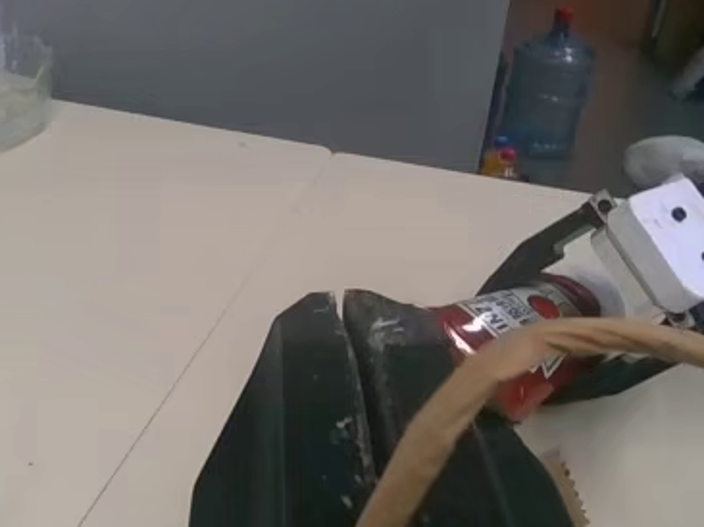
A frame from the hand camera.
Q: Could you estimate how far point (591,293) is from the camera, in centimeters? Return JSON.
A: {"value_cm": 38.3}
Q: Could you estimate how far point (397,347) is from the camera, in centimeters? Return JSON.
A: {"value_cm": 7.7}
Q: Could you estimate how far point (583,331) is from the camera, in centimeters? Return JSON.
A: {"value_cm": 7.6}
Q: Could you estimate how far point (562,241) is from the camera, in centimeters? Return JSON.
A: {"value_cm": 36.2}
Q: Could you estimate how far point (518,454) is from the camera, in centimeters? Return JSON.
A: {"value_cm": 6.8}
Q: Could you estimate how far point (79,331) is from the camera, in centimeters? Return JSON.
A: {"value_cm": 42.1}
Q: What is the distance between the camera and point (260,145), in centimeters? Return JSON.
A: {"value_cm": 65.7}
